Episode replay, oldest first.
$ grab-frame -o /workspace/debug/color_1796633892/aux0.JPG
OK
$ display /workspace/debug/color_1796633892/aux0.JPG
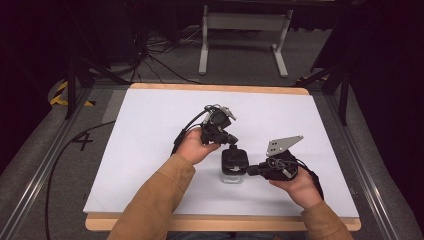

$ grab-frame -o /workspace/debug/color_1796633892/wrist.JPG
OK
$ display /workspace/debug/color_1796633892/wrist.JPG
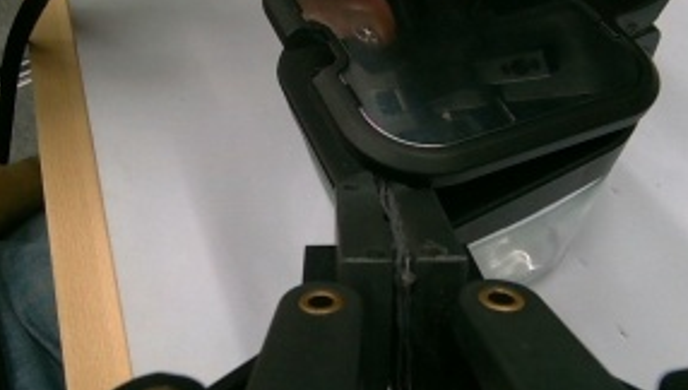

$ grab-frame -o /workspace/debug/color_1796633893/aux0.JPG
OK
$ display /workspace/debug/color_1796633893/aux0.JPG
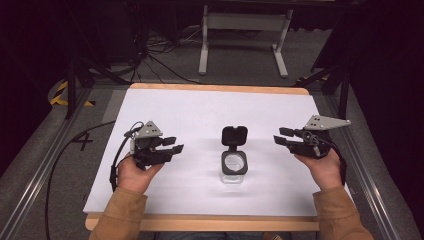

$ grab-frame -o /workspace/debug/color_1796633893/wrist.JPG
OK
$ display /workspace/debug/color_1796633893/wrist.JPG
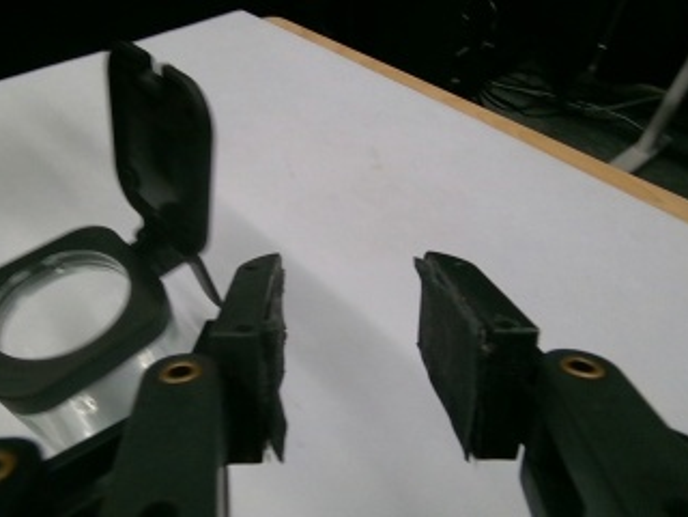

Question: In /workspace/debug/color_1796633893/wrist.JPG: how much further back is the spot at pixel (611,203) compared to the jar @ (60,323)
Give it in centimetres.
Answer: That's about 10.5 cm.

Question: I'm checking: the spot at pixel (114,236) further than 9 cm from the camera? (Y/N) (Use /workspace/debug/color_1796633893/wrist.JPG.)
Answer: Y.

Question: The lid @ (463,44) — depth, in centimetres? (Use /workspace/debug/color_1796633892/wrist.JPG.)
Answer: That's 12.6 cm.

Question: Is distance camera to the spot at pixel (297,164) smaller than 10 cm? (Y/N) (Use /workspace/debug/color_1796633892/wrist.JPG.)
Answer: N.

